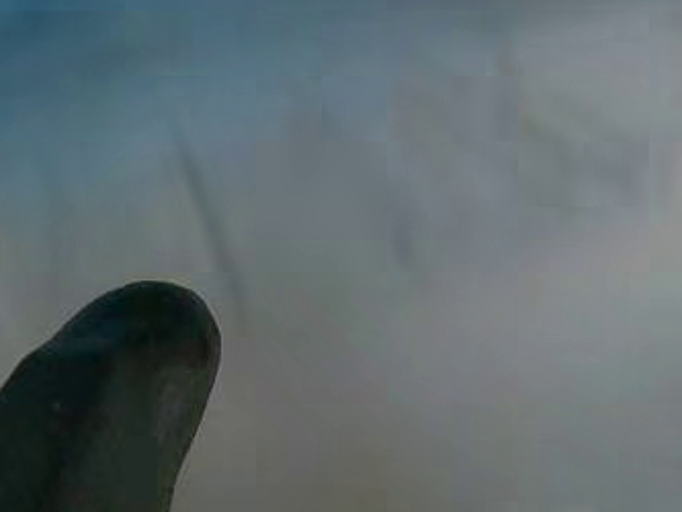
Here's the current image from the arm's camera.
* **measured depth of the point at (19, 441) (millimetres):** 68
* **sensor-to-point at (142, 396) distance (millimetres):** 80
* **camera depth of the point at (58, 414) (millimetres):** 70
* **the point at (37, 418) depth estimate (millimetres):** 69
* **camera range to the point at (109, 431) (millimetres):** 71
